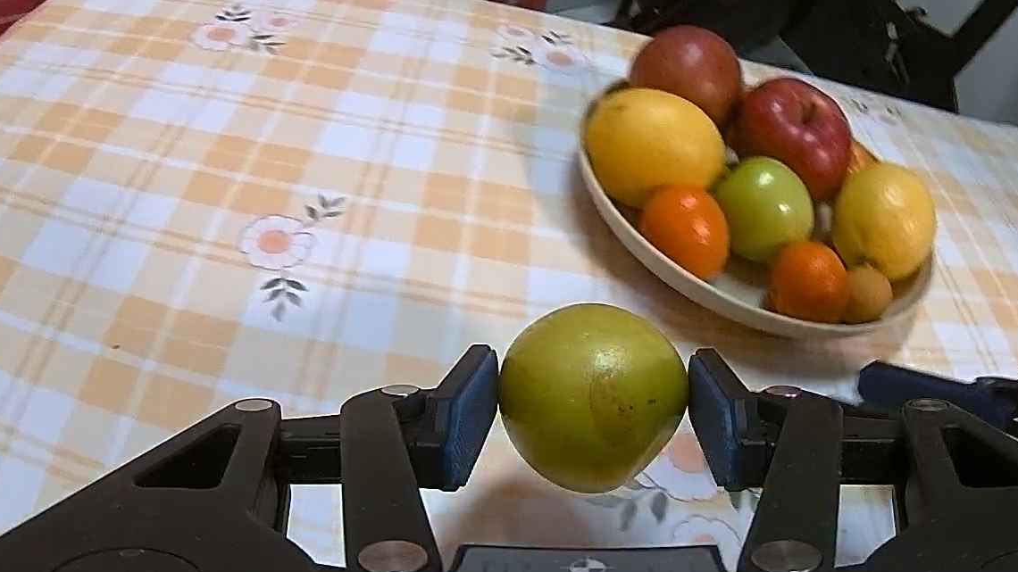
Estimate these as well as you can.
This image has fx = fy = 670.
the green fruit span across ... 0.042 m
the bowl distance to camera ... 0.258 m
